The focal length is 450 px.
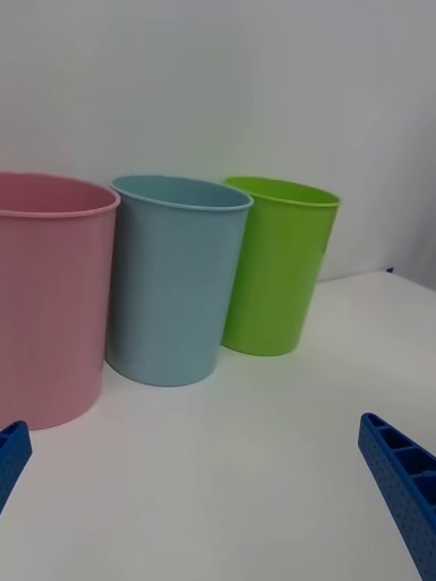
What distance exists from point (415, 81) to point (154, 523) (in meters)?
0.89

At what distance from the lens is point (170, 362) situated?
1.703 feet

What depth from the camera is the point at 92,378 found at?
18.01 inches

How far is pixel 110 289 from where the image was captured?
0.50 m

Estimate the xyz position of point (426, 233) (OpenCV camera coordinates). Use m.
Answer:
(0.529, -0.145, 1.155)

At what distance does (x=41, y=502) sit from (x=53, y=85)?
0.42 metres

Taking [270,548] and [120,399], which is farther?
[120,399]

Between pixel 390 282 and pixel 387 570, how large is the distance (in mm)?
742

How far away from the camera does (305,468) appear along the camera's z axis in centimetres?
43.7

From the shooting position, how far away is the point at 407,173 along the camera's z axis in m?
0.98

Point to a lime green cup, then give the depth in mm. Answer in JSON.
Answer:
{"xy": [274, 265], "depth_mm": 584}

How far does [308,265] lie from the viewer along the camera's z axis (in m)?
0.60

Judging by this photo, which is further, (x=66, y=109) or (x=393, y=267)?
(x=393, y=267)

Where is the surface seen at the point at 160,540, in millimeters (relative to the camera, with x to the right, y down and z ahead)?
(-45, 197, 340)

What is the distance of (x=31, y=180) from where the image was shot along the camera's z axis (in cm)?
47.6

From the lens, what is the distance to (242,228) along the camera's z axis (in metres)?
0.50

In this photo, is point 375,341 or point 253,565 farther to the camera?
point 375,341

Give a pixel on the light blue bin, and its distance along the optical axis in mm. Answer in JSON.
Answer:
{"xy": [171, 277], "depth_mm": 474}

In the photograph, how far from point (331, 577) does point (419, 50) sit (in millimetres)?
875

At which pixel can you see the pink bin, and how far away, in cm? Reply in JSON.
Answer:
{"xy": [20, 295], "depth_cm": 37.1}
